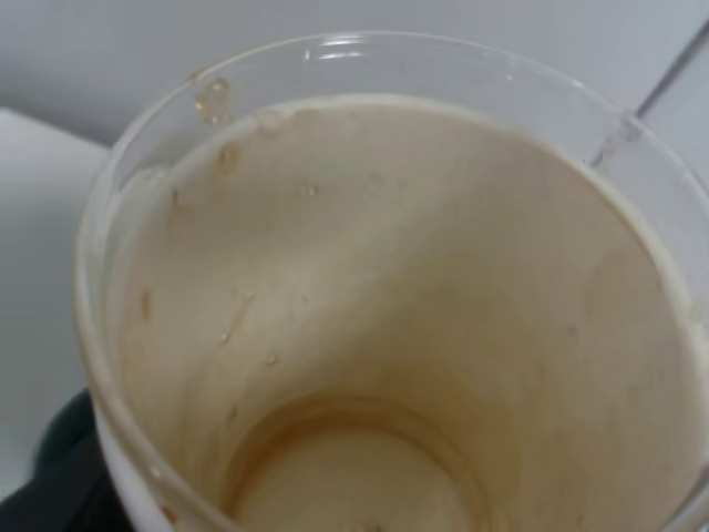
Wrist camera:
| point (701, 106) depth estimate | 0.305 m |
| depth of point (21, 418) | 0.284 m |
| depth of point (69, 109) | 0.391 m |
| point (55, 320) distance from lens | 0.320 m |
